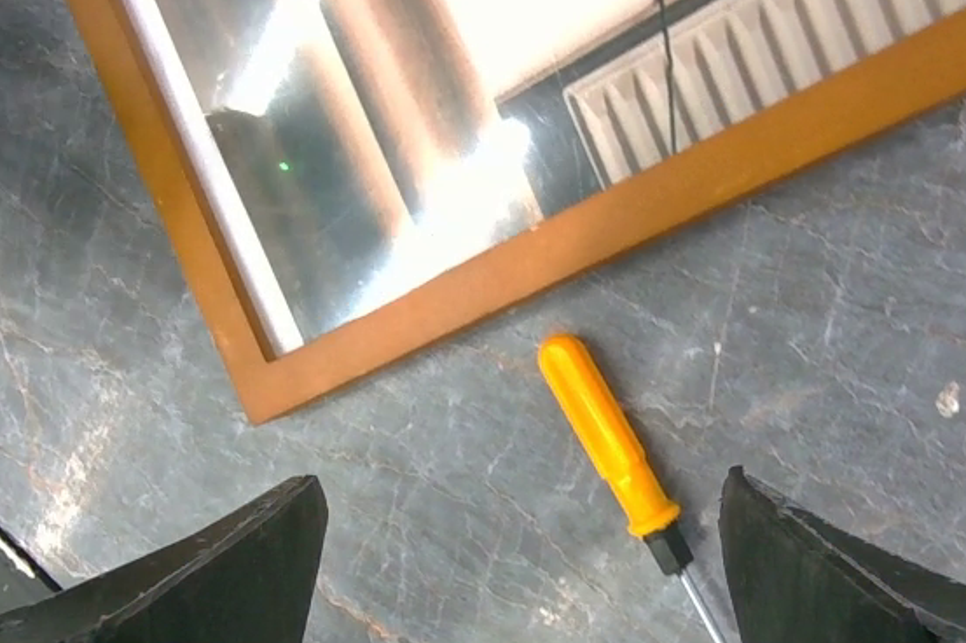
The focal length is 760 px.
fingertip approach distance the screwdriver at x=579, y=387: 0.084 m
the screwdriver at x=579, y=387 sideways correction: Right: 0.019 m
